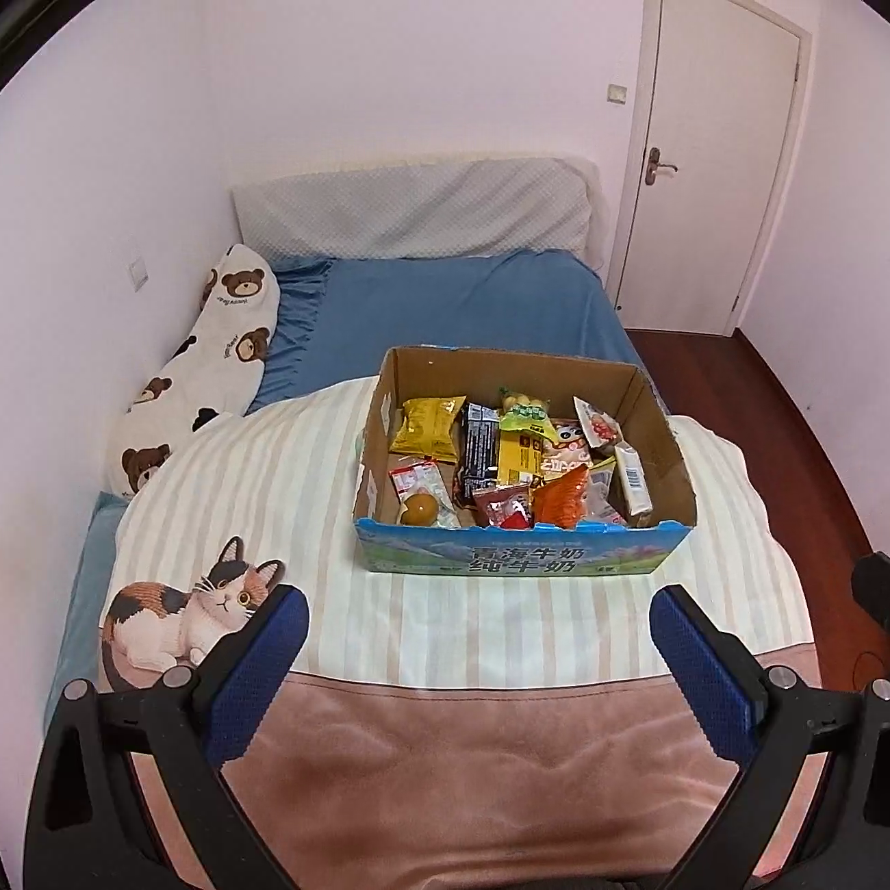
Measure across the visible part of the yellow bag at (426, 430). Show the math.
Physical size ≈ 7.9 cm
Edges: (423, 457), (431, 397)
Size in pixels = √((431 - 423)² + (457 - 397)²) = 61 px
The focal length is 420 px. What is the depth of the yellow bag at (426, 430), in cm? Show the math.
Depth = focal length × physical size / size in pixels = 420 × 7.9 / 61 = 54.4 cm
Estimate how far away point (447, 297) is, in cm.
142.4
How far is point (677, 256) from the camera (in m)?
1.821
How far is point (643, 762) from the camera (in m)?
0.340
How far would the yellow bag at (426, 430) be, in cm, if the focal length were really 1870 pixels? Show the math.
Depth = focal length × physical size / size in pixels = 1870 × 7.9 / 61 = 242.2 cm
